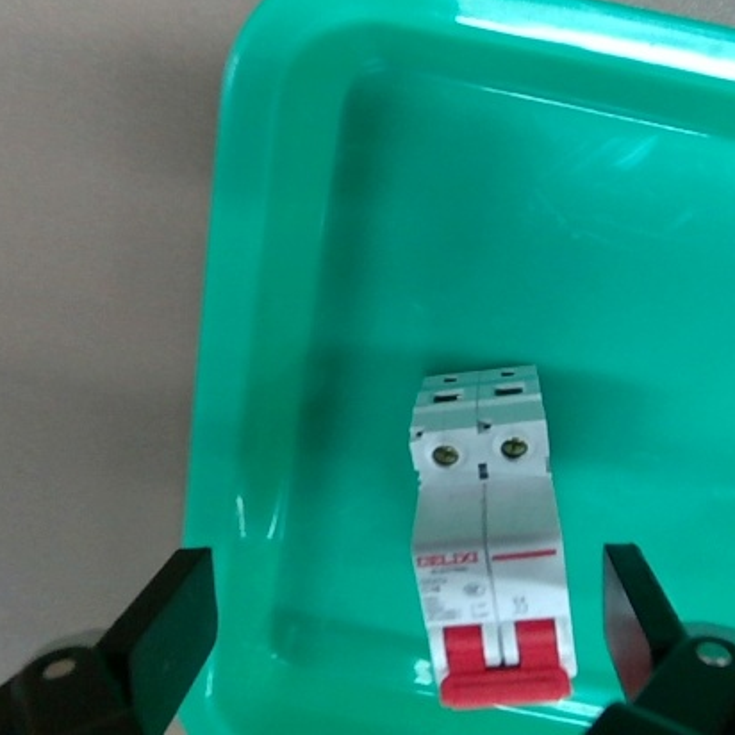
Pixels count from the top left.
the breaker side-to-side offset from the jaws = 1.9cm right
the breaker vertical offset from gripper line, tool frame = 0.9cm up
